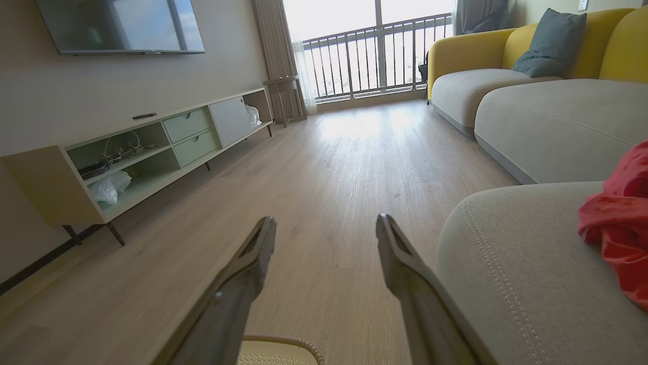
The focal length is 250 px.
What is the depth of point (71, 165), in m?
0.933
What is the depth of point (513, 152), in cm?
97.7
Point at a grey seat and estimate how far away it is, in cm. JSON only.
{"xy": [529, 280], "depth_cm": 27.0}
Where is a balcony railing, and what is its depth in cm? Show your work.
Location: (363, 61)
Endpoints: (376, 27), (388, 91)
Size in pixels = √((388 − 376)² + (91 − 27)²) = 65 px
True size ≈ 77.0 cm
Distance = focal length × true size ÷ size in pixels = 250 × 77.0 ÷ 65 = 296.2 cm
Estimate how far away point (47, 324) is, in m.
0.766
